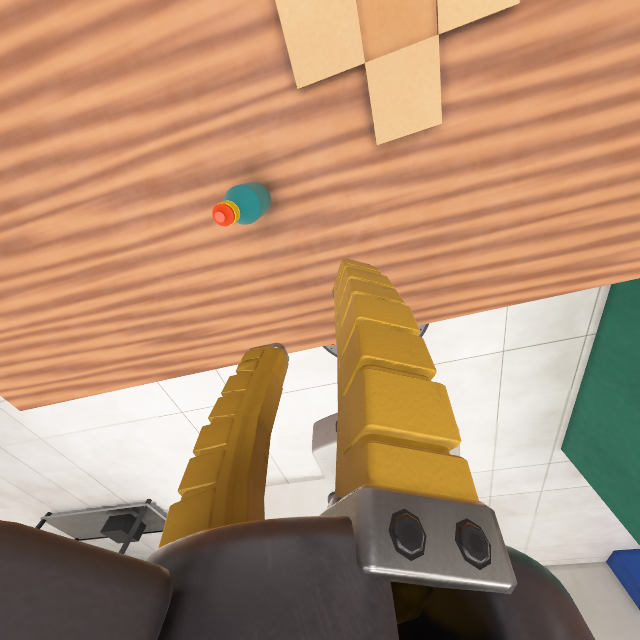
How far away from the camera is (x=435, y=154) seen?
0.43 metres

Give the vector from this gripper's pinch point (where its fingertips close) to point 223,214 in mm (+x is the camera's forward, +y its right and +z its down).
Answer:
(168, -121, -139)

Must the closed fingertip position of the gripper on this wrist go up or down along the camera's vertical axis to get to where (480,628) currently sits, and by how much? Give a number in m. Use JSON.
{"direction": "down", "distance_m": 0.024}

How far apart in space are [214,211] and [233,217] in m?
0.02

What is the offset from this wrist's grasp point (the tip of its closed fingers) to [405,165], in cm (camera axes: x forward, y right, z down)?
(29.8, 13.8, -27.4)

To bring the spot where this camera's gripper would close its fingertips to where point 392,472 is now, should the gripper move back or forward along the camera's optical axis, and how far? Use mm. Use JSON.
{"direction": "back", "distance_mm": 103}

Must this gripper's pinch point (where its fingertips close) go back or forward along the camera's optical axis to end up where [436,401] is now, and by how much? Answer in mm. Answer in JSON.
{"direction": "back", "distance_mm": 93}

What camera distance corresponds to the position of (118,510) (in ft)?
8.73

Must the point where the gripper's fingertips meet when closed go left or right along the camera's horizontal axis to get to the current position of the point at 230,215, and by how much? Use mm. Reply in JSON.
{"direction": "left", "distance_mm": 115}

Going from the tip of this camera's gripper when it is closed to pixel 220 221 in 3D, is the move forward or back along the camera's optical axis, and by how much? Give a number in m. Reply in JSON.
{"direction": "forward", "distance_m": 0.172}

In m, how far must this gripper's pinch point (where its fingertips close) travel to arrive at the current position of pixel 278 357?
0.03

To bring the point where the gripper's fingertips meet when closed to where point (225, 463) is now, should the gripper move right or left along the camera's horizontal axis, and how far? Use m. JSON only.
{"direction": "left", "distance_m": 0.038}

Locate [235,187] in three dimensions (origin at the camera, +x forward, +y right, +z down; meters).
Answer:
(0.374, -0.122, -0.191)

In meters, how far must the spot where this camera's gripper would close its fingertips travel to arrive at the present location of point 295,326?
0.47

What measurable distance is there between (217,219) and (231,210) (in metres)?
0.02

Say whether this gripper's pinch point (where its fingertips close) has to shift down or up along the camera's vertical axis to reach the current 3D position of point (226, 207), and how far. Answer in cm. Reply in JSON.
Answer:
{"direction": "up", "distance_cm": 14.9}

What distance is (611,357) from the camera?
1449mm

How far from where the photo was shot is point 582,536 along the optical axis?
2.86 metres

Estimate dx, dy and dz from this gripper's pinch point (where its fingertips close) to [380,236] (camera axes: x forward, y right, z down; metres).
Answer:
(0.359, 0.110, -0.174)

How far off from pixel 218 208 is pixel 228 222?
0.02 metres
